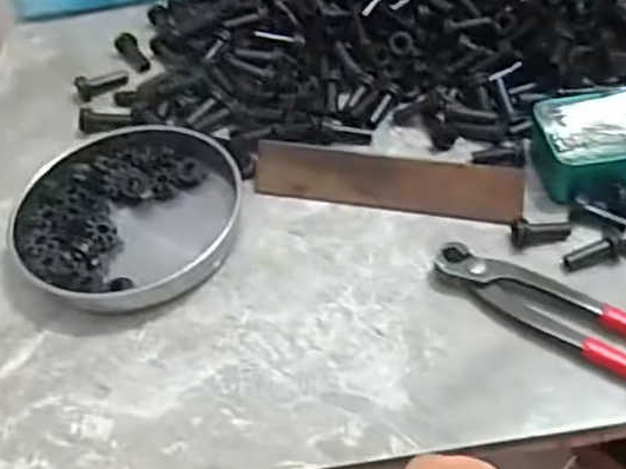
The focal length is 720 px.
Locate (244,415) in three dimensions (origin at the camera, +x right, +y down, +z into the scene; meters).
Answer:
(-0.036, 0.098, 0.410)

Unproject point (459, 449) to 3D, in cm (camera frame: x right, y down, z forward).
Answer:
(7.7, 11.2, 37.8)

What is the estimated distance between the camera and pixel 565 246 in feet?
1.478

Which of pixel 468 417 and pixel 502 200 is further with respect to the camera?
pixel 502 200

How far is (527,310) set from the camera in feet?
1.380

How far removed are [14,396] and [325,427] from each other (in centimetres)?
17.7

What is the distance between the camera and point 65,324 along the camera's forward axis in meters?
0.463

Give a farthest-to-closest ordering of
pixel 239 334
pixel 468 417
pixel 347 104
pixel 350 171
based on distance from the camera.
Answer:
pixel 347 104, pixel 350 171, pixel 239 334, pixel 468 417

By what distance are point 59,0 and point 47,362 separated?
383 mm

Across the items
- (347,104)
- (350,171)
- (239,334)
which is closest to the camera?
(239,334)

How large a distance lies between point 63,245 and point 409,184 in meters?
0.227

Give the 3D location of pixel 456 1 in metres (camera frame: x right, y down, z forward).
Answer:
(0.115, -0.186, 0.554)

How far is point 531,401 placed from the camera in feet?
1.273

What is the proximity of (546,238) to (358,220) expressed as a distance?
0.125 meters

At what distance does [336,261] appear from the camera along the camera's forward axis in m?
0.469

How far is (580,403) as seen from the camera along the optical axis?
0.386 meters

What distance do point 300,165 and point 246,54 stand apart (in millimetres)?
140

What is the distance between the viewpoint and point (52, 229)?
49.2cm

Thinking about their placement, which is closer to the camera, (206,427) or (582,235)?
(206,427)

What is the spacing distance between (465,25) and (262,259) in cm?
24.9

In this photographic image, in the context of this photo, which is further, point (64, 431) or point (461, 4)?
point (461, 4)

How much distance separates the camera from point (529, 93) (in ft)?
1.726

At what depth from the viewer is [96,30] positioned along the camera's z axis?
2.194 ft
